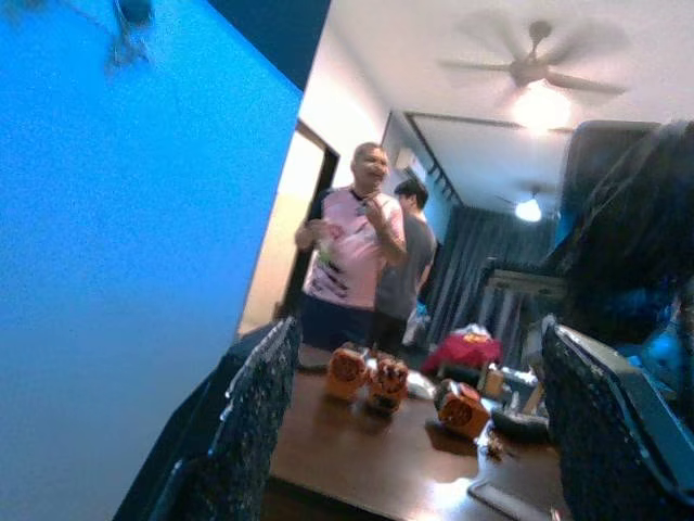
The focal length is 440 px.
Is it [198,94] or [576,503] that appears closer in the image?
[576,503]

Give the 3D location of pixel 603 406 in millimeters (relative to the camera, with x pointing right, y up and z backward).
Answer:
(46, -27, -81)

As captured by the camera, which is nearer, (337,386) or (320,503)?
(320,503)

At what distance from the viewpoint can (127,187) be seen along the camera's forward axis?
0.268 m

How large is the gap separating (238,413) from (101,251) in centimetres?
22.3

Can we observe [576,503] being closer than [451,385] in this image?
Yes

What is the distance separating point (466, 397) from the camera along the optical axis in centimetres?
82.0

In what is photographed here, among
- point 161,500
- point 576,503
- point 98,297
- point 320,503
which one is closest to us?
point 161,500

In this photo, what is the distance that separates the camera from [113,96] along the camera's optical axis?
25.0 cm

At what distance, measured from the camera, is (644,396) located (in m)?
0.076

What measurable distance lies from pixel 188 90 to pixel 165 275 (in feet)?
0.410

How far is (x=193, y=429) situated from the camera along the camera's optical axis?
7.1 cm

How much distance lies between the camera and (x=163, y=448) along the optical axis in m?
0.071

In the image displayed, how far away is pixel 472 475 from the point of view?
58.8 cm

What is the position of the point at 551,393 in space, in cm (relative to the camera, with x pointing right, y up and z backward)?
(4.8, -3.2, -10.5)

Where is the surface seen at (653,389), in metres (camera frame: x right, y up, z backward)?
(0.053, -0.023, -0.078)

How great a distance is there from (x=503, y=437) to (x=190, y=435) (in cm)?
87.6

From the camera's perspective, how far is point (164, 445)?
0.234 ft

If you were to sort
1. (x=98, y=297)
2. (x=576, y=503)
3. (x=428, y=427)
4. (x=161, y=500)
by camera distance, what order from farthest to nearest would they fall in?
(x=428, y=427) > (x=98, y=297) > (x=576, y=503) > (x=161, y=500)

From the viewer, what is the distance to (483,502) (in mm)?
507

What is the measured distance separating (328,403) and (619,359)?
2.491 ft

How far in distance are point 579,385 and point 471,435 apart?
0.786 metres

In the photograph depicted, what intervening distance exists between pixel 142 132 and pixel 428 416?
2.477 ft
